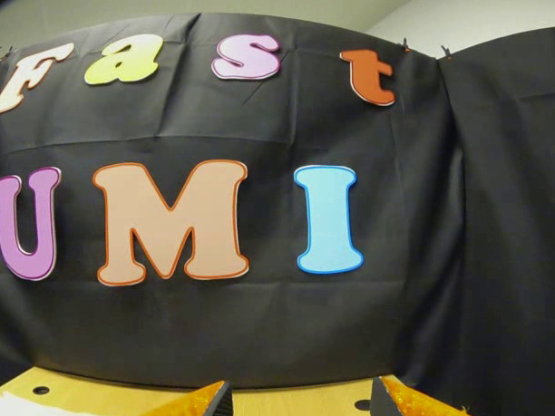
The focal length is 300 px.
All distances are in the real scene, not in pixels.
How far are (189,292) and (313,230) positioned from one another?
30.2 centimetres

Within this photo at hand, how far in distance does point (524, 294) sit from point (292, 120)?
745 mm

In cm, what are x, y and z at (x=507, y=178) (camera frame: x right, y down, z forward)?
(60.6, -12.9, 60.1)

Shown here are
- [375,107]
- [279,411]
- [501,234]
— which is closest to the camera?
[279,411]

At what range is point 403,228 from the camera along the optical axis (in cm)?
65.4

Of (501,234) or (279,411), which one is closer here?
(279,411)

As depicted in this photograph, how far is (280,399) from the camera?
0.504 metres

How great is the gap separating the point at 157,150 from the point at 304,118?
0.354 m

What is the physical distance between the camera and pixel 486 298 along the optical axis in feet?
1.904

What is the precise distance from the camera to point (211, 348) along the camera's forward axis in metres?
0.545

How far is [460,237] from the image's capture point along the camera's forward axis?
68.6 centimetres

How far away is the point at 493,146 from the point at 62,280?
117.5 centimetres

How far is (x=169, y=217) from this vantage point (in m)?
0.564

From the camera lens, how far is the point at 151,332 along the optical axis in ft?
1.736

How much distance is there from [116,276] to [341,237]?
19.53 inches

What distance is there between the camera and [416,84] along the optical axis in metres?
0.853

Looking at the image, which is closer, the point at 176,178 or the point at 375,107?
the point at 176,178

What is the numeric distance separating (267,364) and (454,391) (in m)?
0.575

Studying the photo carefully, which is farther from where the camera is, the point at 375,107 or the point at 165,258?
the point at 375,107

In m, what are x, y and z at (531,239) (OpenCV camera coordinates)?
(0.611, 0.049, 0.501)

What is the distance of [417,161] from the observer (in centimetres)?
72.0

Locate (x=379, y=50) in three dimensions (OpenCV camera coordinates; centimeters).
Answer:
(34.6, -68.4, 87.7)

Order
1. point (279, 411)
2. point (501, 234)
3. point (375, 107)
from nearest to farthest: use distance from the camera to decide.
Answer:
point (279, 411), point (501, 234), point (375, 107)
